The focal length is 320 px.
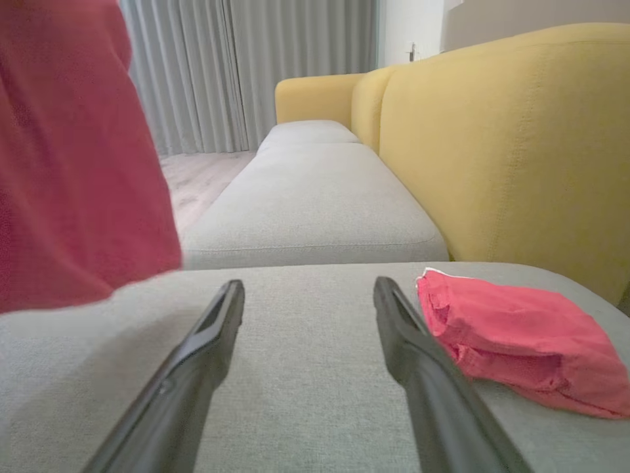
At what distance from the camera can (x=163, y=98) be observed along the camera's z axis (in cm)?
355.0

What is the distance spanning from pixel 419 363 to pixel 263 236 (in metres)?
0.58

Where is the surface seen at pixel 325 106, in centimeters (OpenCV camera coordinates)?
(8.1, -106.5, 276.1)

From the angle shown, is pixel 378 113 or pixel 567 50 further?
pixel 378 113

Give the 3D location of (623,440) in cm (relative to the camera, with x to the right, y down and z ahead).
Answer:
(22.0, 14.4, 21.3)

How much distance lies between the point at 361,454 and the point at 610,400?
18.9cm

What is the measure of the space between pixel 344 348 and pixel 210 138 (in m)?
3.79

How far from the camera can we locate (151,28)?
10.850 feet

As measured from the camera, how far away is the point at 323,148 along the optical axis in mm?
1398

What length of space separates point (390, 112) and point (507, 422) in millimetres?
1306

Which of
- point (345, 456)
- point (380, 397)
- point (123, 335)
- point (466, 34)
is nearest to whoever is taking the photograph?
point (345, 456)

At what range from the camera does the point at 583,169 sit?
50.9 cm

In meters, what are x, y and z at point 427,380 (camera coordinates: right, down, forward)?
(0.025, 0.032, 0.069)

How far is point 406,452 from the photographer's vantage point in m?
0.21

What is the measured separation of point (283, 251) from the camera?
2.039ft

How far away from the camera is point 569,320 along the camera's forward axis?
0.28m

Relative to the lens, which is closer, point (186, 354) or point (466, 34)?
point (186, 354)

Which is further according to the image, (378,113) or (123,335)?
(378,113)

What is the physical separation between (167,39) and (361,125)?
2608 mm

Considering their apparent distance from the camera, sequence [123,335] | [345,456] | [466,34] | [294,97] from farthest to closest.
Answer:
[294,97], [466,34], [123,335], [345,456]

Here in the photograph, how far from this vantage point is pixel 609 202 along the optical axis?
20.78 inches

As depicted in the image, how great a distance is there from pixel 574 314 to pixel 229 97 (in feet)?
12.43

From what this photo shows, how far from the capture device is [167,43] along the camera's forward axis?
11.003 ft
